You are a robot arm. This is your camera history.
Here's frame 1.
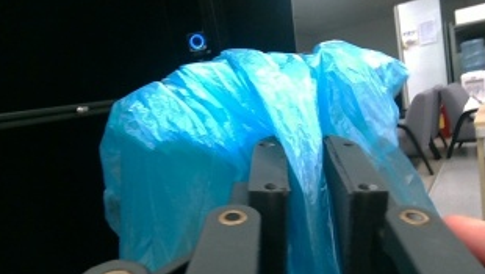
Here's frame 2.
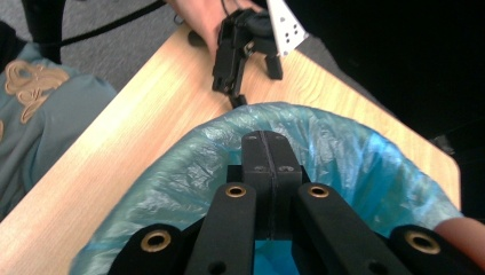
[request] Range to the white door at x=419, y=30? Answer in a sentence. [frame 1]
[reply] It's 4.34m away.
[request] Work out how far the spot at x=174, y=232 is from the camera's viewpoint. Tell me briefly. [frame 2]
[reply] 0.06m from the camera.
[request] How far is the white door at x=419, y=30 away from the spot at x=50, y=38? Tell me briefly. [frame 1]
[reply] Best guess: 4.54m.
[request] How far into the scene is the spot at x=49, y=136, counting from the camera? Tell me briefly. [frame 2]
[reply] Close to 0.33m.
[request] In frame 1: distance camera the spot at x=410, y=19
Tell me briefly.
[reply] Somewhere near 4.38m.
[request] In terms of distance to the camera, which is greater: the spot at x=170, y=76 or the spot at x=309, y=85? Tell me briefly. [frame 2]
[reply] The spot at x=309, y=85.
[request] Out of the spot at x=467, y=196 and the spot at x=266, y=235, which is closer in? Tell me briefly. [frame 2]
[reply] Looks like the spot at x=266, y=235.
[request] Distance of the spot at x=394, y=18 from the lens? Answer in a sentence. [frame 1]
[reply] I'd say 4.51m.
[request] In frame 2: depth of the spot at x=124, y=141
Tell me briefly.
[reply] Approximately 0.30m.
